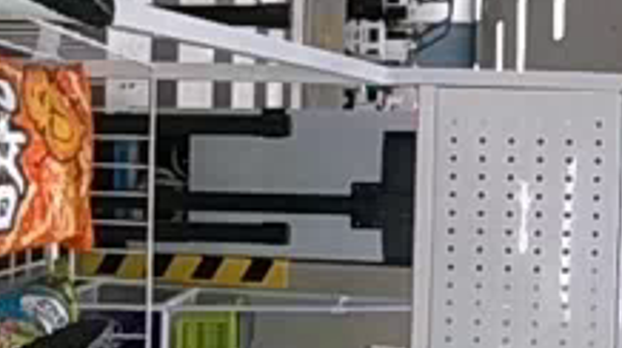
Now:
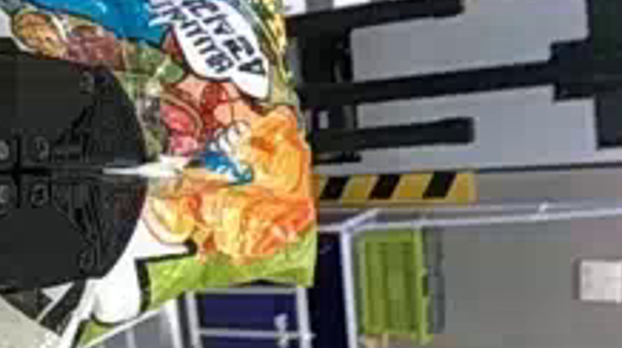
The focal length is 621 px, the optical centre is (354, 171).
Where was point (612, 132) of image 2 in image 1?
[393, 255]
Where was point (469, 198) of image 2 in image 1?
[282, 284]
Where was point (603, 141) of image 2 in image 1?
[387, 260]
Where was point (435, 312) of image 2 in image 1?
out of view
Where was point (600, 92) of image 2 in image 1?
[387, 225]
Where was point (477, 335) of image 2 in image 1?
out of view
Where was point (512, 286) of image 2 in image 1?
out of view
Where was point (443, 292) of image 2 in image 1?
out of view
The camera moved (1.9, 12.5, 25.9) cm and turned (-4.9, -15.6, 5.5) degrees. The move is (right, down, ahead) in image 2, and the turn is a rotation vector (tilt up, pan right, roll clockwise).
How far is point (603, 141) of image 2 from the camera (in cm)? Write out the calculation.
In image 1: (387, 260)
Lens distortion: small
Without the rotation = (387, 260) rotated by (4.9, 15.6, -5.5) degrees = (569, 197)
Parallax in y = 197 - 141 = 56 px
Pixels from centre = 197 - 171 = 26 px
Depth = (focal length * move down - pixels from centre * move ahead) / parallax = (621 * 12.5 - 26 * 25.9) / 56 = (7762.5 - 673.4) / 56 = 7089.1 / 56 = 126.6 cm
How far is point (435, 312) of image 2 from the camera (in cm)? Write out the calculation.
In image 1: out of view, so can't triangulate
Depth by eye ~ 188.9 cm
